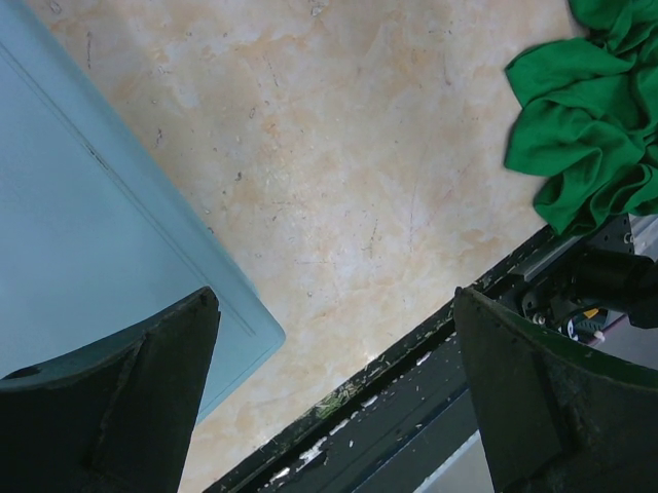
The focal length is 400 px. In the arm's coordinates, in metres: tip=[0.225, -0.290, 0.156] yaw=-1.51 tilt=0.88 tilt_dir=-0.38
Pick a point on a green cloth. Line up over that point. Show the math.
Green cloth: pixel (583, 133)
Spot straight below the gripper: (245, 257)
Offset right in the image ≈ 0.328 m
Offset up in the image ≈ 0.105 m
Image right, in the arm's axes = (cos(yaw), sin(yaw)) = (cos(-1.51), sin(-1.51)) = (0.061, -0.998)
Image up, in the arm's axes = (-sin(yaw), cos(yaw)) = (0.998, 0.061)
Move = offset right · image right + offset up · image up = 0.328 · (0.061, -0.998) + 0.105 · (0.998, 0.061) = (0.125, -0.321) m
New position = tip + move = (0.225, -0.290) + (0.125, -0.321) = (0.350, -0.611) m
Distance to move = √(0.125² + (-0.321)²) = 0.344 m
Lined up before moving (within 0.02 m)? 0.344 ≥ 0.02, so no
